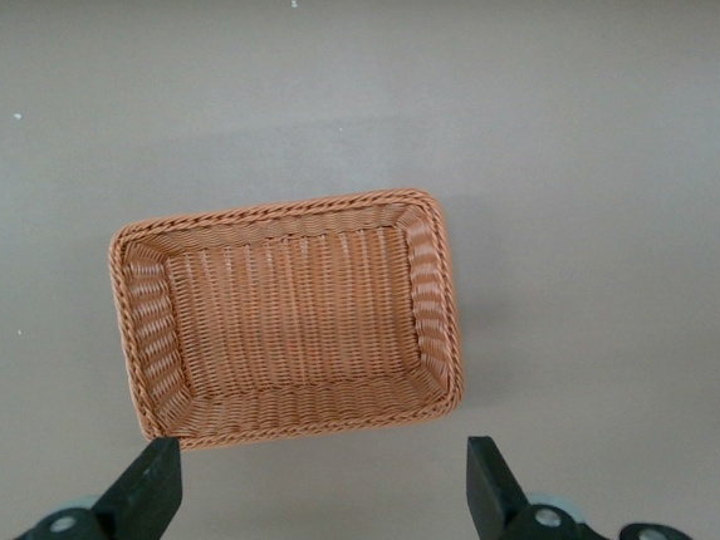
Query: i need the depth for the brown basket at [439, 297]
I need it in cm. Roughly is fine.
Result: 50
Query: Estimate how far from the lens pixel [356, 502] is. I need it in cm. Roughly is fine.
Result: 58
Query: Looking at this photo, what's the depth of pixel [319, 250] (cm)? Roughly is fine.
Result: 55
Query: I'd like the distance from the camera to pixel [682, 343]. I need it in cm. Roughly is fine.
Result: 58
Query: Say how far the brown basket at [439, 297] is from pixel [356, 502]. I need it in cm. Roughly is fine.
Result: 28
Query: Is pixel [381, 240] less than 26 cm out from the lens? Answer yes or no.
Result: no
